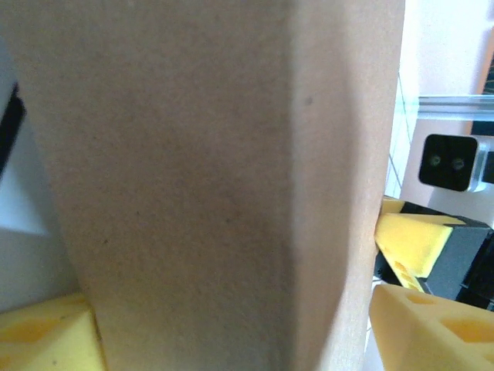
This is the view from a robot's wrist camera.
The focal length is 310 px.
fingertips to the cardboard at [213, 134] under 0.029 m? No.
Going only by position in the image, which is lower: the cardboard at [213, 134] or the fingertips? The fingertips.
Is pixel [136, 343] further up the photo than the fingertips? No.
